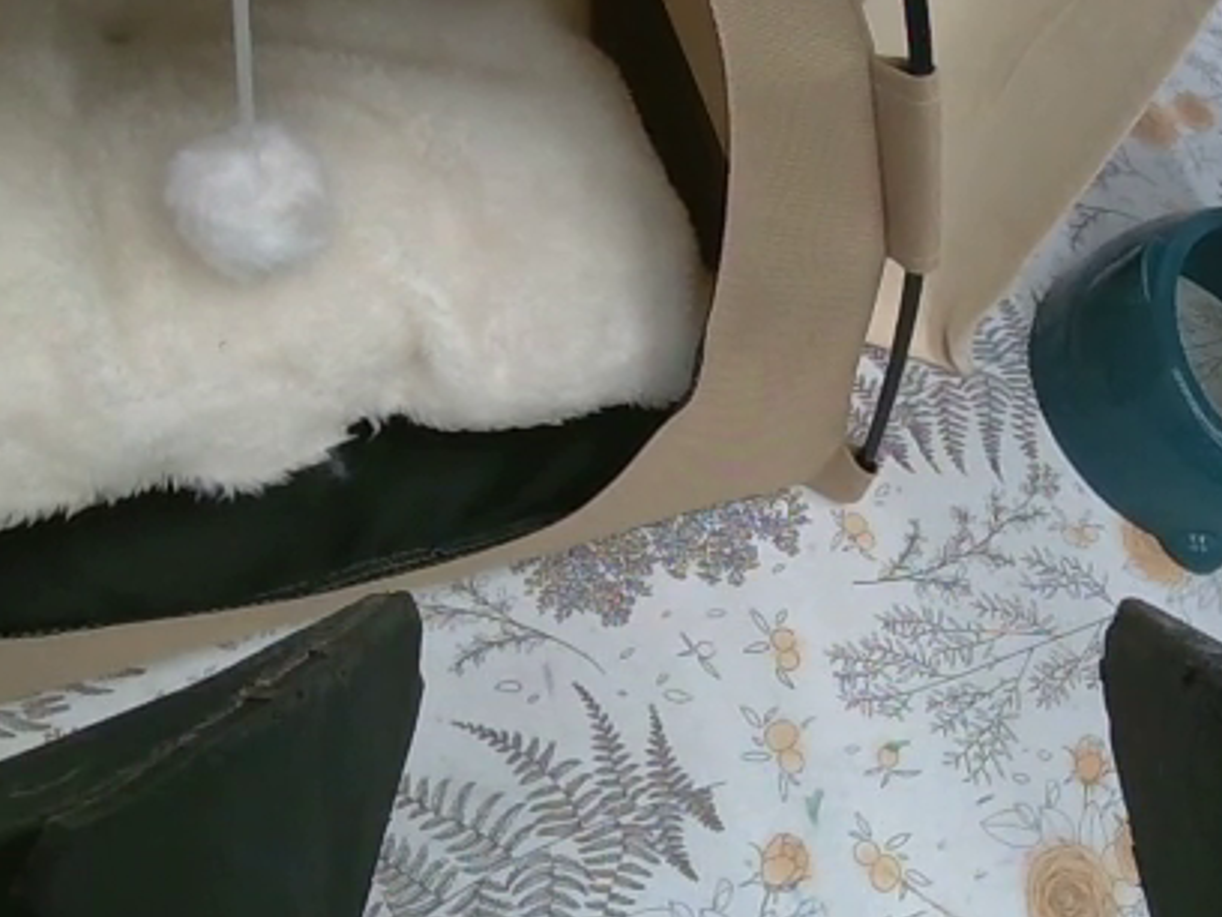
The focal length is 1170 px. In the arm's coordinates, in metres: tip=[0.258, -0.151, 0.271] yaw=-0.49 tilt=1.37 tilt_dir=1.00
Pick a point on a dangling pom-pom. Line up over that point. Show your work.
Dangling pom-pom: pixel (247, 199)
Spot straight below the gripper: (467, 897)
Gap right in the image ≈ -0.091 m
Gap up in the image ≈ 0.142 m
Image right, in the arm's axes = (cos(yaw), sin(yaw)) = (cos(-0.49), sin(-0.49)) = (0.882, -0.471)
Image up, in the arm's axes = (-sin(yaw), cos(yaw)) = (0.471, 0.882)
Move = gap right × image right + gap up × image up = -0.091 × (0.882, -0.471) + 0.142 × (0.471, 0.882) = (-0.013, 0.168) m
New position = tip + move = (0.258, -0.151) + (-0.013, 0.168) = (0.245, 0.017) m
Length of the move = √((-0.013)² + 0.168²) = 0.169 m
Already lined up (within 0.02 m)? 0.169 ≥ 0.02, so no
